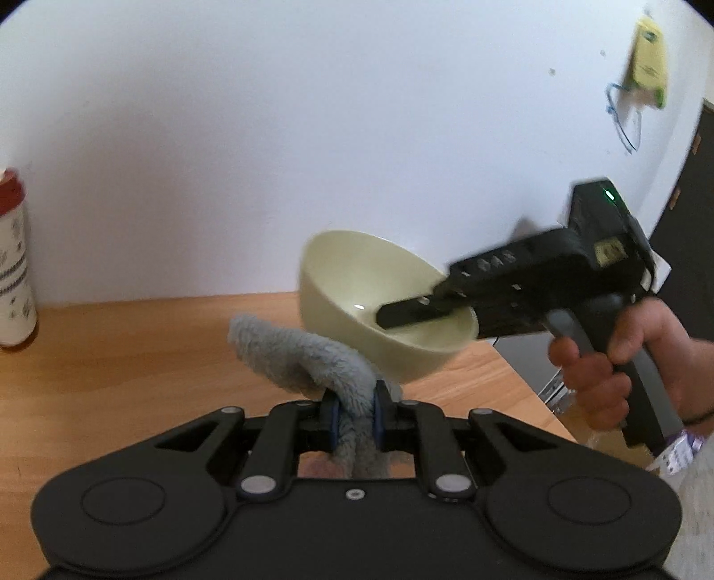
Query: What's nearer the camera in this picture, the point at (400,20) or the point at (482,346)?
Result: point at (400,20)
Query: How far back from the lens is the point at (143,238)? (in cm)
Result: 33.9
Query: Please report the distance between the lens and the point at (91,280). (in cm)
Result: 32.3
Query: What distance is the point at (201,390) from the camera at? (in cm)
Result: 30.8
Query: For the log: distance between the point at (400,20) and the point at (210,172)? (in cm)
Result: 30.9
Query: Range to the point at (212,109)? (in cm)
Result: 29.2
Query: From where this photo was taken, how far away is the point at (210,172)? (in cm)
Result: 33.8
Query: Estimate the distance that separates the point at (212,109) and the point at (201,390). (in cm)
Result: 29.8
